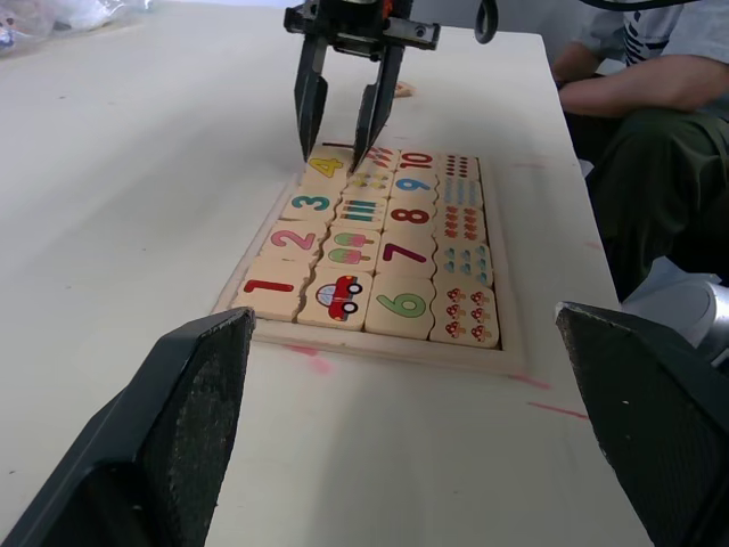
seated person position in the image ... (649, 114)
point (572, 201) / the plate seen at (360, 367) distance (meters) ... Not in view
